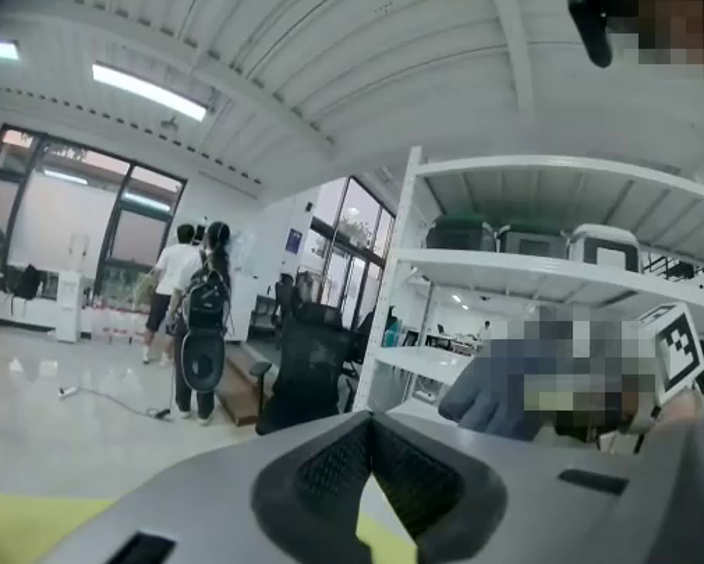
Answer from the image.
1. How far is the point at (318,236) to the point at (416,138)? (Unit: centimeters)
351.2 centimeters
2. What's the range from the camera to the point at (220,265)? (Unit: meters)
1.463 meters
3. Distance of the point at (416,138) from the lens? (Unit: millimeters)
1681 millimeters
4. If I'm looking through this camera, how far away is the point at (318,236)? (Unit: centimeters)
492.4 centimeters
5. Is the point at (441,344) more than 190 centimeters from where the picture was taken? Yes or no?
Yes
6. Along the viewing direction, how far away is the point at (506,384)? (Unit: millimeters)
166 millimeters
